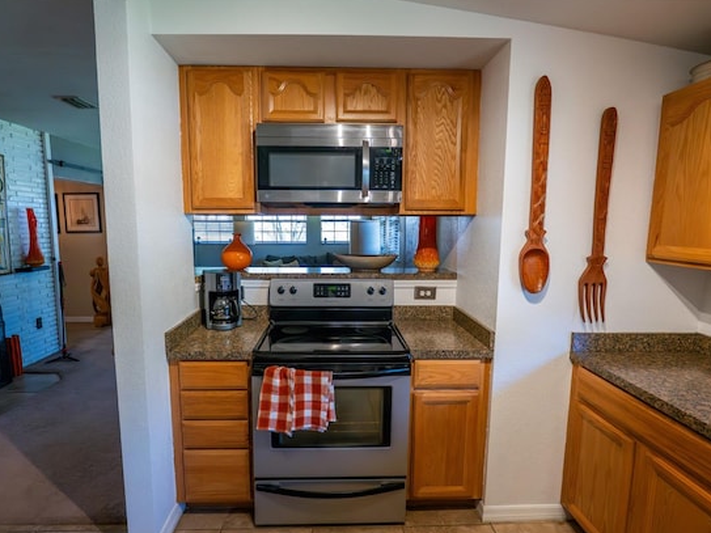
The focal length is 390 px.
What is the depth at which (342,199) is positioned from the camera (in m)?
2.00

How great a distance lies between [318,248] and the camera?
18.5 feet

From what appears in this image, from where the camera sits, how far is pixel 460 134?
80.8 inches

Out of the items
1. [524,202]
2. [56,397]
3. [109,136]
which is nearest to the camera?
[109,136]

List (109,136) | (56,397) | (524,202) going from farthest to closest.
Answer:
(56,397)
(524,202)
(109,136)

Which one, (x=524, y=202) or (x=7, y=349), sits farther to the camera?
(x=7, y=349)

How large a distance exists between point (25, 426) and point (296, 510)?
231 cm

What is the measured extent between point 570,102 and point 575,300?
89cm

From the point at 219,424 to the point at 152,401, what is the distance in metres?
0.35

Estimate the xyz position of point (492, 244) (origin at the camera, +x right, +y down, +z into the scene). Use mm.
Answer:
(654, -105, 1880)

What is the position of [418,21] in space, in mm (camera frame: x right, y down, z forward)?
(263, -1036, 1664)

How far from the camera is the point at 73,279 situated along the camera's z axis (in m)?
5.63

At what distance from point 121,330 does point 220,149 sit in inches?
39.9

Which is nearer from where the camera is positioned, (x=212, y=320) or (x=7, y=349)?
(x=212, y=320)

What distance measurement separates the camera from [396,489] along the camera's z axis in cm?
183

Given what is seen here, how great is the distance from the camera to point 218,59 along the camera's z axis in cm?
189

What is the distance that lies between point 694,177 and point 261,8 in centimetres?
188

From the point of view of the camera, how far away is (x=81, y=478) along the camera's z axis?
2164 millimetres

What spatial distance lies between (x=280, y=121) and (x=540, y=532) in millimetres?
2402

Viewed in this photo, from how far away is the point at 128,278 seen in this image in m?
1.52

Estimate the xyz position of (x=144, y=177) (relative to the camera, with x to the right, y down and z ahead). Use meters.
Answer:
(-0.87, -0.36, 1.56)

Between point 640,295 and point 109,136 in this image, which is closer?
point 109,136

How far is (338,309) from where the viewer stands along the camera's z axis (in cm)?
224
